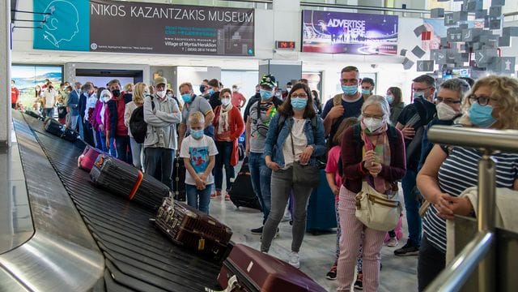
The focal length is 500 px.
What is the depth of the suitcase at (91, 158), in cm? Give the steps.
Opposite edges: (95, 148), (81, 169)
True size ≈ 29.9 cm
Size in pixels = √((95 − 81)² + (169 − 148)²) = 25 px
Distance = focal length × true size / size in pixels = 500 × 29.9 / 25 = 598.0 cm
